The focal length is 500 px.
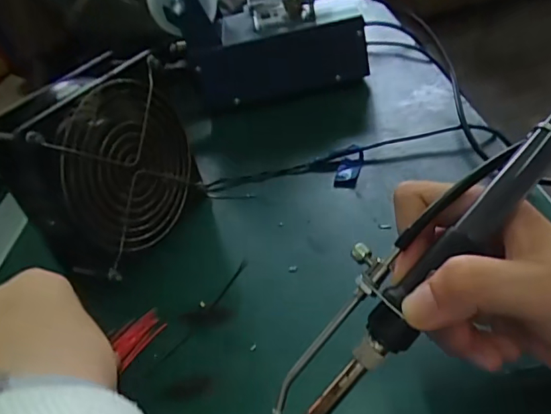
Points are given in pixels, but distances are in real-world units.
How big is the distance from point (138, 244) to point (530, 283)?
27.0 centimetres

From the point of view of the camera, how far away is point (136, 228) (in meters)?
0.358

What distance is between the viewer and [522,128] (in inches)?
77.54

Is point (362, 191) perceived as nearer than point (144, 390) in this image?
No

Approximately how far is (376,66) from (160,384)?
456 millimetres

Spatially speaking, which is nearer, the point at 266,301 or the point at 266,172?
the point at 266,301

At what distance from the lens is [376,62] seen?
606 mm

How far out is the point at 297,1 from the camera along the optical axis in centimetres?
55.3

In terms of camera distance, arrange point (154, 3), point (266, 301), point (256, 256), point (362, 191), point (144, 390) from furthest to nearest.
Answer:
point (154, 3), point (362, 191), point (256, 256), point (266, 301), point (144, 390)

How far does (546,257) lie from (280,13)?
448 millimetres

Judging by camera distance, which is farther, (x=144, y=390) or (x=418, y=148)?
(x=418, y=148)

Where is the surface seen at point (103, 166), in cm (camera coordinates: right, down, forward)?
(-10.8, -2.6, 32.7)

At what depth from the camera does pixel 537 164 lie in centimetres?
18.2

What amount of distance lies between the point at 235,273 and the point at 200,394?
0.086 m

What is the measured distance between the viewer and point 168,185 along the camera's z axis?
1.256 ft

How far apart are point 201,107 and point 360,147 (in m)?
0.233

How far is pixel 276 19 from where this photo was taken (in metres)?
0.557

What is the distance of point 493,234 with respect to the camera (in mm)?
186

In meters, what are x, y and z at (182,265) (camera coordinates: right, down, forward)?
(-0.063, 0.040, 0.352)

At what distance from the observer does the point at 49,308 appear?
0.205m

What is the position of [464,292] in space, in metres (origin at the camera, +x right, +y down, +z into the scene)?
(0.064, 0.029, 0.165)

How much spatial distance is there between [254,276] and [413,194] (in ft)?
0.480

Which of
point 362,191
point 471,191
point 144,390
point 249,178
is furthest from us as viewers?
point 249,178
